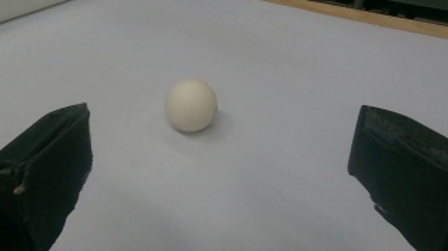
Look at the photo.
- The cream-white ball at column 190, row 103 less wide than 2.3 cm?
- No
